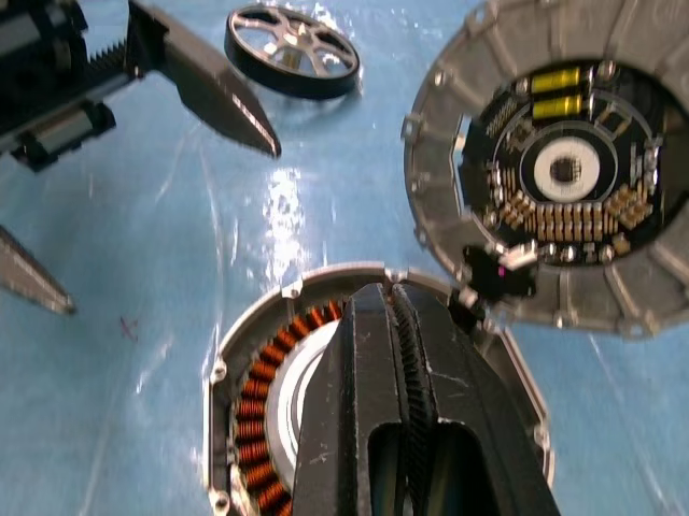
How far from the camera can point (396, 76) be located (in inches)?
11.37

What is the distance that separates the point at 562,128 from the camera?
111mm

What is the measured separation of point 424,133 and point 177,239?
12.4 centimetres

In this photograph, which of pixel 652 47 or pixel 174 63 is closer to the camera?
pixel 652 47

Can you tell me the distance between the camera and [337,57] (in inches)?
10.80

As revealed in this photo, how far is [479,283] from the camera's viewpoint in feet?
0.429

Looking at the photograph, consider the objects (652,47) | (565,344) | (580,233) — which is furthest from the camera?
(565,344)

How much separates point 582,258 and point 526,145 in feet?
0.114

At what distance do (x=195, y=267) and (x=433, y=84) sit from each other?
0.123 metres

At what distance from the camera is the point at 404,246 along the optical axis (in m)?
0.195

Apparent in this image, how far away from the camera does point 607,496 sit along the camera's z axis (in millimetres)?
134

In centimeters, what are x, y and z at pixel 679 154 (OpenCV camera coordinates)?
(7.9, -2.5, 9.8)

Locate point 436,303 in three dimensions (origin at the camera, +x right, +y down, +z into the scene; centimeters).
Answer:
(1.9, 0.8, 8.3)

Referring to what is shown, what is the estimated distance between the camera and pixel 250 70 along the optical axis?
0.804 ft

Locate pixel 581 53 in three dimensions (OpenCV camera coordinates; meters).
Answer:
(0.059, -0.050, 0.101)

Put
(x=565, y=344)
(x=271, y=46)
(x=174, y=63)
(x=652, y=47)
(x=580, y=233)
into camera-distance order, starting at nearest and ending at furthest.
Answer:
1. (x=652, y=47)
2. (x=580, y=233)
3. (x=174, y=63)
4. (x=565, y=344)
5. (x=271, y=46)

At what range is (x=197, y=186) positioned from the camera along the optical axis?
0.217 metres

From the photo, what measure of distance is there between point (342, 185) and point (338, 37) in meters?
0.132

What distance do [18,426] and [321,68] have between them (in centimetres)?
23.2

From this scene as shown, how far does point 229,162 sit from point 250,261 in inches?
2.79

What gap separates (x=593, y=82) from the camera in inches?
4.07

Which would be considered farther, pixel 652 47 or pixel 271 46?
pixel 271 46

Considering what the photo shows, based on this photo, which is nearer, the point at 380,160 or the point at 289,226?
the point at 289,226
